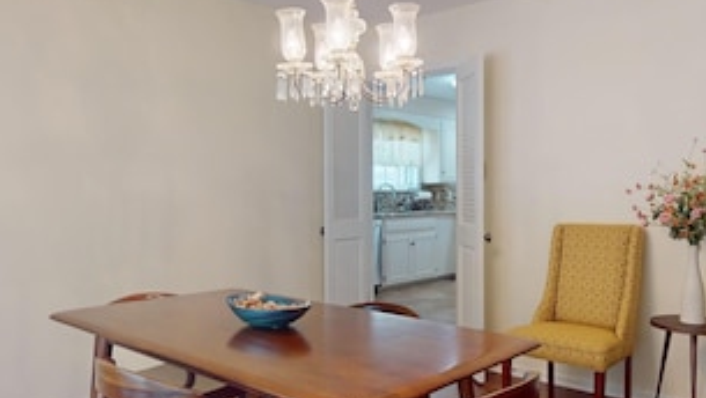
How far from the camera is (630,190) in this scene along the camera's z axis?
346 centimetres

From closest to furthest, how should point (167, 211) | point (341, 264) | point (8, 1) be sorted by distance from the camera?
point (8, 1), point (167, 211), point (341, 264)

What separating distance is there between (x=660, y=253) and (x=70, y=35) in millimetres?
3302

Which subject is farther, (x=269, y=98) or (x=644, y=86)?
(x=269, y=98)

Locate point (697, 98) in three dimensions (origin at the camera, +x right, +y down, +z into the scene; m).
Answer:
(1.78, -0.52, 3.22)

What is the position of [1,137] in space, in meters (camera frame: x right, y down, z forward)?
(-1.66, -0.29, 3.14)

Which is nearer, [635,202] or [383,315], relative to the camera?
[383,315]

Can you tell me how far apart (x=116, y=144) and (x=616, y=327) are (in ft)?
9.23

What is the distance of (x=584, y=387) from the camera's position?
368cm

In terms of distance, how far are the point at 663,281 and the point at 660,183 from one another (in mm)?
524

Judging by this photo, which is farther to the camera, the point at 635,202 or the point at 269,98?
the point at 269,98

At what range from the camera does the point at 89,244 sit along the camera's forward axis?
3.45 metres

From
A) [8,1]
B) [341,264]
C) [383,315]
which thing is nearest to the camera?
[383,315]

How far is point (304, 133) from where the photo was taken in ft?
14.8

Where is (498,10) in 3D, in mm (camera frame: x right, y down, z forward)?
(927, -1188, 4012)

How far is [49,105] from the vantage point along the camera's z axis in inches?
130

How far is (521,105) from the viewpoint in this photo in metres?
3.92

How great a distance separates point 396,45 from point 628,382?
2183 millimetres

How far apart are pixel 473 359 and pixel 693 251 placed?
1.79m

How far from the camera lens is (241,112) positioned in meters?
4.14

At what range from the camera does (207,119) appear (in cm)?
395

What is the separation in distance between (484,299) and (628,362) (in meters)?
0.95

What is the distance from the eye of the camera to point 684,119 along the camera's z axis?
3272 mm
